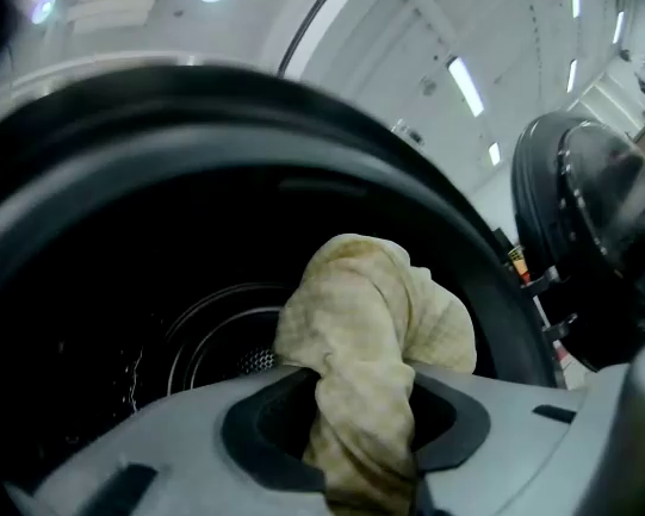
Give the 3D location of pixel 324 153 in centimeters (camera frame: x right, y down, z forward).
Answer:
(0.0, -5.3, 8.5)

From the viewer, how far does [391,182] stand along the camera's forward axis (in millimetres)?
111

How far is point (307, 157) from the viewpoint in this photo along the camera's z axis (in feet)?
0.25

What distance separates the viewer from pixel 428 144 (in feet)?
8.48

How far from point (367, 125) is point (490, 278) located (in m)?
0.20

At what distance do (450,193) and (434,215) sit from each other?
0.184ft

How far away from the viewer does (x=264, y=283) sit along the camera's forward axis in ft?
1.53

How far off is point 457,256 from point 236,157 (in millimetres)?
197

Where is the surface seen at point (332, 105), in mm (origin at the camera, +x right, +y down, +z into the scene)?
(3, -100, 98)

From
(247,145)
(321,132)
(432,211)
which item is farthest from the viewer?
(432,211)

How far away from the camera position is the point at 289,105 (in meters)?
0.08

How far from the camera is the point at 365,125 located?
0.12 m

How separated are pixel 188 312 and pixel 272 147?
436 millimetres

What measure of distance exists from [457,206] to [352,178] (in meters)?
0.14

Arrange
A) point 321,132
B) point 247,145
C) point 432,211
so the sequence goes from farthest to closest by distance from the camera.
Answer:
point 432,211 → point 321,132 → point 247,145

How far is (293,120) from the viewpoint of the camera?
0.271 ft

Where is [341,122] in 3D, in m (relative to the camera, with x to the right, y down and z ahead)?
(0.010, -0.091, 0.105)

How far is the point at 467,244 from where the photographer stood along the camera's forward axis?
144 mm

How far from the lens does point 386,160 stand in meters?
0.12

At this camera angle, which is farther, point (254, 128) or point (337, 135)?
point (337, 135)

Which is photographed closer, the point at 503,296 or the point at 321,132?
the point at 321,132

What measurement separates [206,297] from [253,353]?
17.4 centimetres

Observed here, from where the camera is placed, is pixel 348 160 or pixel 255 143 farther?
pixel 348 160
